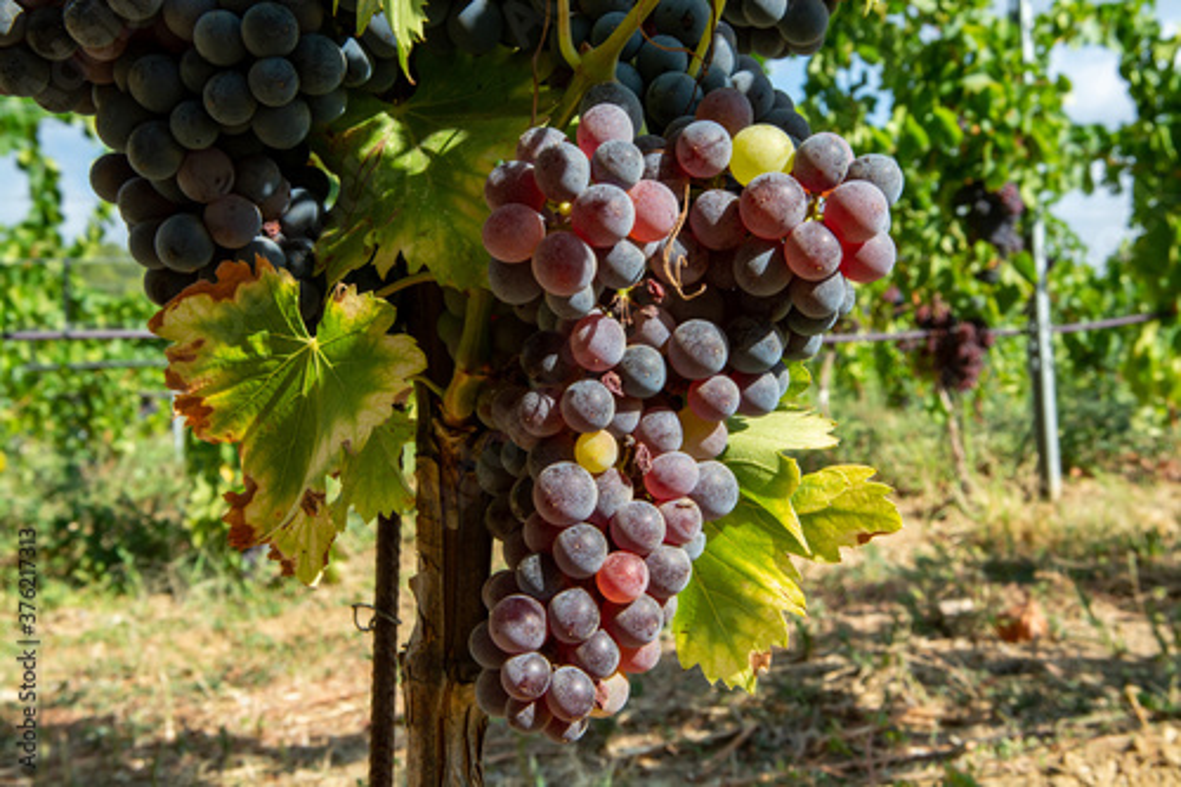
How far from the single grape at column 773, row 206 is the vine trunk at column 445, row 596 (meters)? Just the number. 0.200
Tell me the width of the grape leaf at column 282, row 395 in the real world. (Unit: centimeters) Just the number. 9.6
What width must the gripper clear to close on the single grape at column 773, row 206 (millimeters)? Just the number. 18
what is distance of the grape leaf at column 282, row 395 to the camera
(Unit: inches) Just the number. 17.5
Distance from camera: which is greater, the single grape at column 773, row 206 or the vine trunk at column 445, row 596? vine trunk
